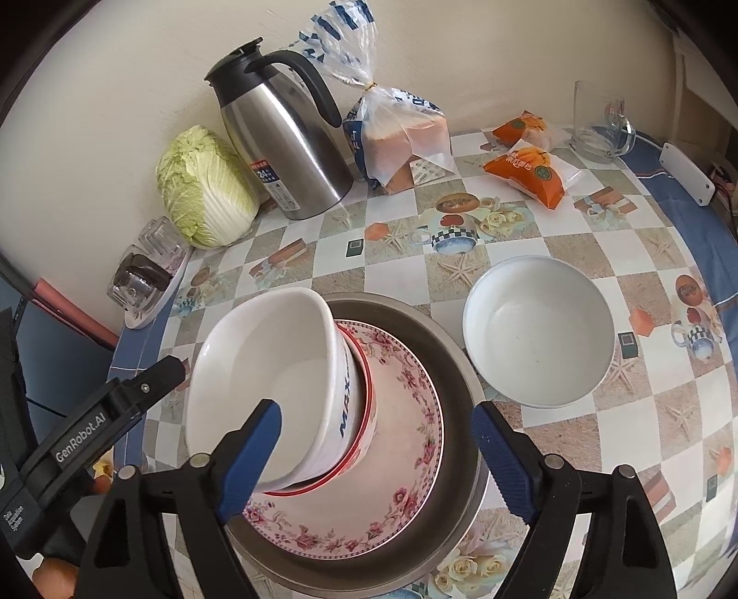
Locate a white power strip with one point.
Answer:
[687,173]

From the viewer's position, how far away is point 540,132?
28.0cm

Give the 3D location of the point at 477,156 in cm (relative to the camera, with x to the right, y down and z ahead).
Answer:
(15.1, -24.8, 34.3)

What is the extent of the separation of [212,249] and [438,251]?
0.419 m

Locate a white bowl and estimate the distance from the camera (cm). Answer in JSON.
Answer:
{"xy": [267, 364], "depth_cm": 18.3}

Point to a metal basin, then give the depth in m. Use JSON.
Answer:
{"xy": [457, 369], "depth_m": 0.172}

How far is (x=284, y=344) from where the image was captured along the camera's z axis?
0.178 metres

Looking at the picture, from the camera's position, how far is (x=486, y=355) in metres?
0.196

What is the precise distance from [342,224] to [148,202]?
0.537 meters

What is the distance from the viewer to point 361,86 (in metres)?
0.238

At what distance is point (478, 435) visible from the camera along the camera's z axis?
97 millimetres

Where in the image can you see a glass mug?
(600, 125)

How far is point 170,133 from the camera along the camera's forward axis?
1.123ft

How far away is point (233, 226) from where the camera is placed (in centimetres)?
39.2

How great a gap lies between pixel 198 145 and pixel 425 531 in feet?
1.580

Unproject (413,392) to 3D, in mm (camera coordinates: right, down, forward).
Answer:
(27, 47, 191)

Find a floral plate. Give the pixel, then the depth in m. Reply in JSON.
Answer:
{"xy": [406, 466], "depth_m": 0.175}

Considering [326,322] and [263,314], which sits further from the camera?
[263,314]

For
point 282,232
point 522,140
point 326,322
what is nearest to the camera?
point 326,322

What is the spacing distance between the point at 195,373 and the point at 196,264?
1.346ft

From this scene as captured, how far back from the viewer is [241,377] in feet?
0.582

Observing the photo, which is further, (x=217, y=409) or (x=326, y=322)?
(x=217, y=409)

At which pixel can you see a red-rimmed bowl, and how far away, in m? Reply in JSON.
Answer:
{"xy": [369, 415], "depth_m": 0.139}
